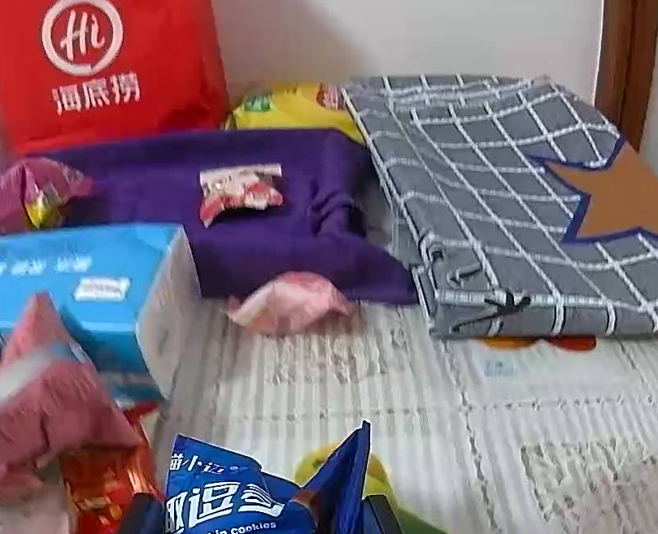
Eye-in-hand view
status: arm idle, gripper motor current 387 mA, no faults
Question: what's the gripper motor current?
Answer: 387 mA

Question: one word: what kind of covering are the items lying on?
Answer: tablecloth

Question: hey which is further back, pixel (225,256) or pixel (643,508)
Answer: Pixel (225,256).

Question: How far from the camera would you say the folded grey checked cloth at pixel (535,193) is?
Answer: Around 14.9 inches.

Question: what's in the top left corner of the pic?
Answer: red bag with white lettering

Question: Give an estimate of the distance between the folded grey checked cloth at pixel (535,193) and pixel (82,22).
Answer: Around 16.5 inches.

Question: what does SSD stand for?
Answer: solid-state drive

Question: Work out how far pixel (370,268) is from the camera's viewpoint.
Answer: Around 11.6 inches.

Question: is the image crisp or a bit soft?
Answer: a bit soft

